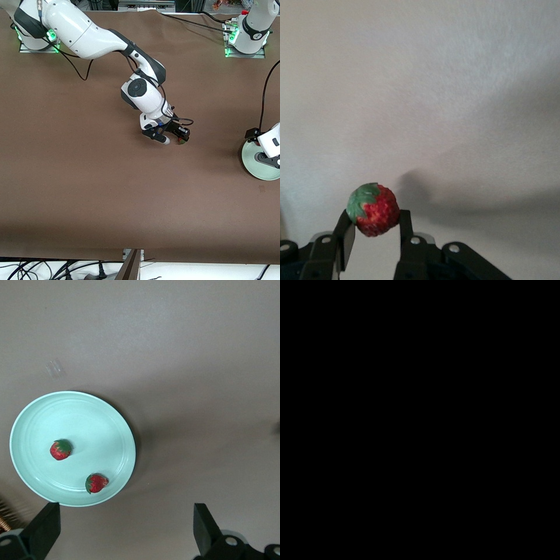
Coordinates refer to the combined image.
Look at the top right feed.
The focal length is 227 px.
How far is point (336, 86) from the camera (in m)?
0.197
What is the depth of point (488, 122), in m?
0.135
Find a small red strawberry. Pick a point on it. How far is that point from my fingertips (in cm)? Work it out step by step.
Where the fingertips would meet: at (378, 222), depth ≈ 16.4 cm
Small red strawberry: at (374, 208), depth ≈ 14.2 cm
Forward = object depth - fingertip depth = 14.2 - 16.4 = -2.2 cm
Right of the fingertips ≈ -0.1 cm
Down from the fingertips ≈ -1.7 cm
Straight-line distance = sqrt(forward^2 + right^2 + down^2) = sqrt((-2.2)^2 + (-0.1)^2 + (-1.7)^2) = 2.8 cm
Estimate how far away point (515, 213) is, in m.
0.138
